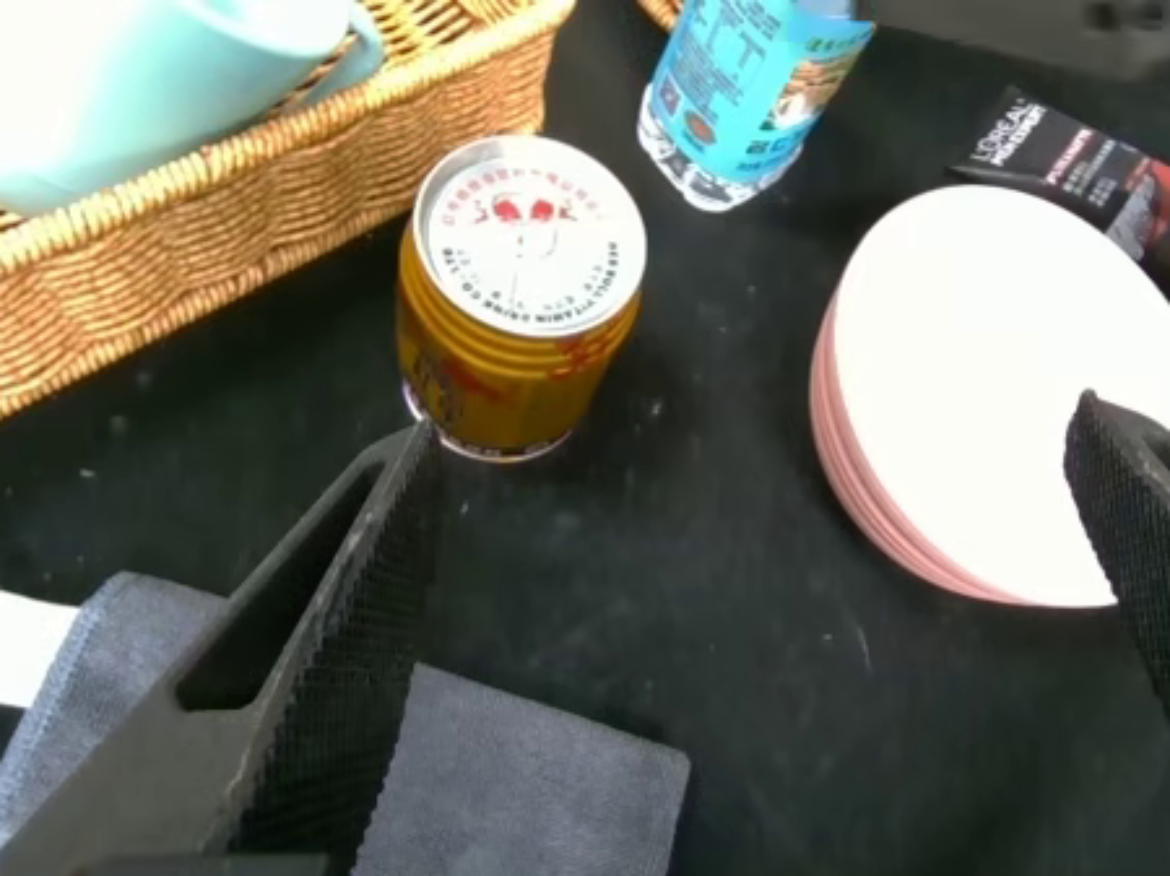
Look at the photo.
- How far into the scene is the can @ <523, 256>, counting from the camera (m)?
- 0.207 metres
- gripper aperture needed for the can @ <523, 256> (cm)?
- 6.1 centimetres
